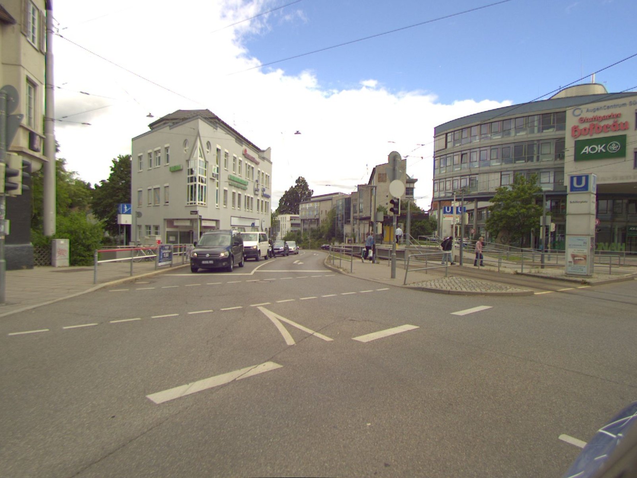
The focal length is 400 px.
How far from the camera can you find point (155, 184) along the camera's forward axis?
3439 centimetres

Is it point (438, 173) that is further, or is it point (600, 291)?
point (438, 173)

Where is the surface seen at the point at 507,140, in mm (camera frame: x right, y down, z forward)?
(24307, -12331, 52645)

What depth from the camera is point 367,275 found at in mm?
14532

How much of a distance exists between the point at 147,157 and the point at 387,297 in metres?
32.7

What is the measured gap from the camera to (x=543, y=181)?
166ft

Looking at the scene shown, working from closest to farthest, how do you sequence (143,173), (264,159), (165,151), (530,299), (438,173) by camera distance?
(530,299)
(165,151)
(143,173)
(264,159)
(438,173)

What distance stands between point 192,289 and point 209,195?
22.0m

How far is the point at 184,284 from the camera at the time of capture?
1146 cm

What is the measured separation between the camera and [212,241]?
60.2 feet

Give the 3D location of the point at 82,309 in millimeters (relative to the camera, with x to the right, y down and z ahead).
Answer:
(-4610, 1318, 7453)

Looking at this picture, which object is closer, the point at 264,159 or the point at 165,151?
the point at 165,151

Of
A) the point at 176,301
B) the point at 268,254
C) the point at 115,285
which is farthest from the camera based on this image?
the point at 268,254

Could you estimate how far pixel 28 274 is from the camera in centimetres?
1342

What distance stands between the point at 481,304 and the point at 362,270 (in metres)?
7.72

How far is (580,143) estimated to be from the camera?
40765 mm

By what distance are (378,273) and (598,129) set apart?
36766 mm

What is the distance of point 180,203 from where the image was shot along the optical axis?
3094 cm

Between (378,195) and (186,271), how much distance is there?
10902 mm

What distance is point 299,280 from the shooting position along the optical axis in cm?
1291

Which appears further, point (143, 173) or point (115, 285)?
point (143, 173)

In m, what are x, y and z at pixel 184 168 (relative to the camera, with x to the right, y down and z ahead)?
(-10.63, -5.35, 30.53)

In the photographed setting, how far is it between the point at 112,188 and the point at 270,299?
43.5m
